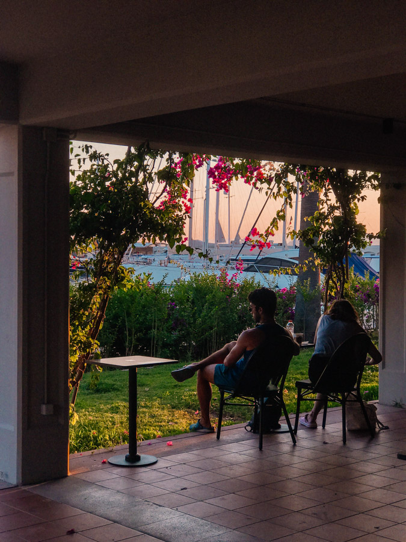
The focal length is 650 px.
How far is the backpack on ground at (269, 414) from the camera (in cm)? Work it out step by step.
Endpoints: (245, 426), (280, 426)
Actual size ~ 31.4 cm
Size in the image = 280 - 245 = 35 px
Depth = focal length * actual size / size in the image = 650 * 31.4 / 35 = 583.1 cm
